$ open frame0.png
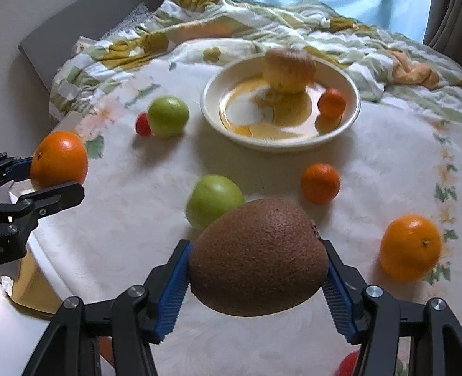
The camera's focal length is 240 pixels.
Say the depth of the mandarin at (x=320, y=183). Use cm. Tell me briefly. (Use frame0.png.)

Depth: 19.7 cm.

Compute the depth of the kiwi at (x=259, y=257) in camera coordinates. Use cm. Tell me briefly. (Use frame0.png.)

8.5 cm from the camera.

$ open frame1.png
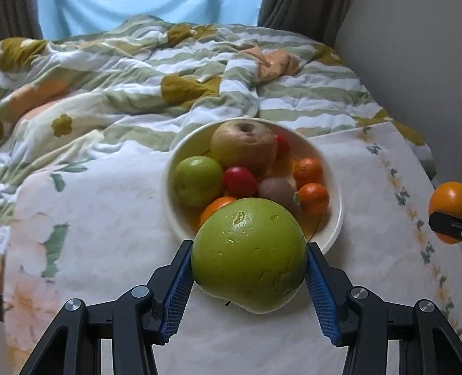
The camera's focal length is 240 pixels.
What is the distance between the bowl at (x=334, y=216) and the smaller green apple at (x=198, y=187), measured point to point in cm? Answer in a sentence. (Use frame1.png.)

My estimate is 14.8 cm.

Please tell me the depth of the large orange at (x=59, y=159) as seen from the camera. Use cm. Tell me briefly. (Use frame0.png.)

13.5 cm from the camera.

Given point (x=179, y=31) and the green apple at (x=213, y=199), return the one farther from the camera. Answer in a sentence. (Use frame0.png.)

Point (x=179, y=31), it's more distant.

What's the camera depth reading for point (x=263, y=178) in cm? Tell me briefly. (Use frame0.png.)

Roughly 24.4 cm.

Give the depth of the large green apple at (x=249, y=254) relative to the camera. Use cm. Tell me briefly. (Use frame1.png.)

Around 8.5 cm.

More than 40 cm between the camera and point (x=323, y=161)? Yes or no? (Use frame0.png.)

no

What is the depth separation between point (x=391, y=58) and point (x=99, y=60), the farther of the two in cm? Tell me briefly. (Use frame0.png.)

26.6 cm.

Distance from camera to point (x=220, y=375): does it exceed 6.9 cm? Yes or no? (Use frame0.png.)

yes

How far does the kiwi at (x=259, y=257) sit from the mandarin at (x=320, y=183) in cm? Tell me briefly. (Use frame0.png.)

About 13.5 cm, straight-line.

